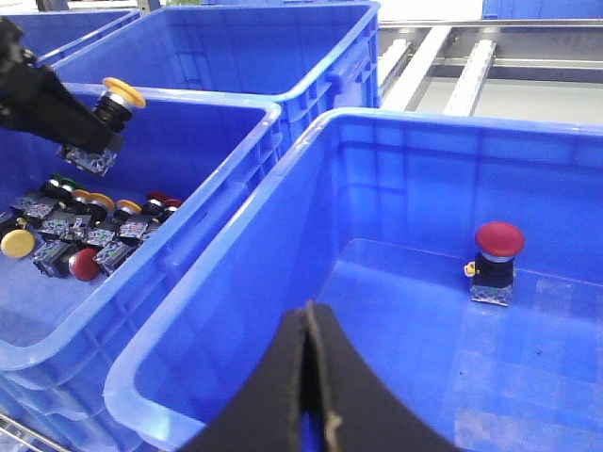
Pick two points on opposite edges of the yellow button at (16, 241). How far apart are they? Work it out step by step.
True span ~ 3.4 cm
Edges: (11, 231), (24, 256)
Apparent span = sqrt((24 - 11)**2 + (256 - 231)**2) = 28 px
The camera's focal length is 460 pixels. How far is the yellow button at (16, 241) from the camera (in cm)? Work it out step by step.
Distance = focal length * true span / apparent span = 460 * 3.4 / 28 = 55.9 cm
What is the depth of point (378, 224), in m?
0.47
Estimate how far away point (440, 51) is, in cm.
79.2
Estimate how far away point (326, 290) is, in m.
0.45
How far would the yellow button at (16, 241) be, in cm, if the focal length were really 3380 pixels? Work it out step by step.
Distance = focal length * true span / apparent span = 3380 * 3.4 / 28 = 410.4 cm
